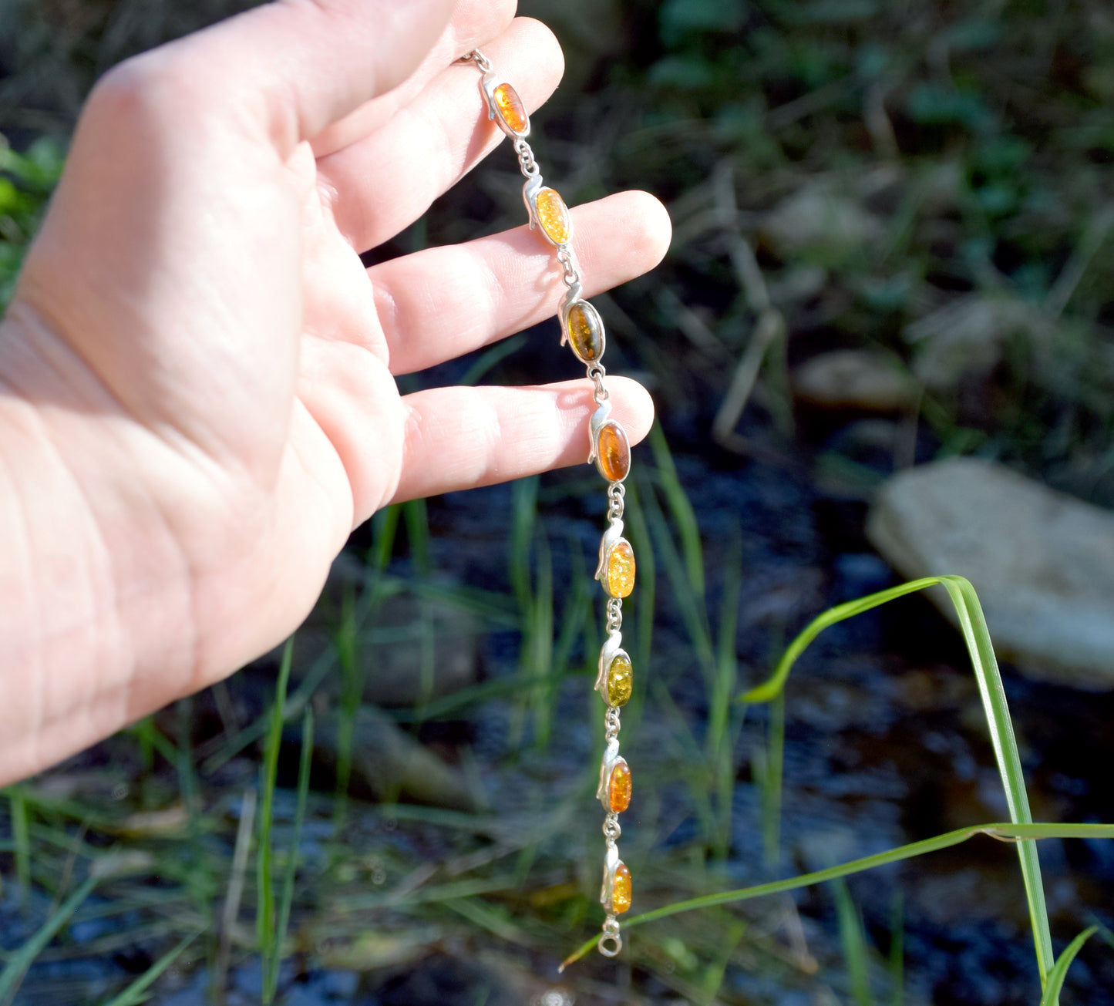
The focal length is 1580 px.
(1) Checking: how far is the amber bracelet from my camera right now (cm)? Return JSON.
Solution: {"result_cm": 31.9}
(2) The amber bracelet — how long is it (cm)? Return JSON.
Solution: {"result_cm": 18.3}
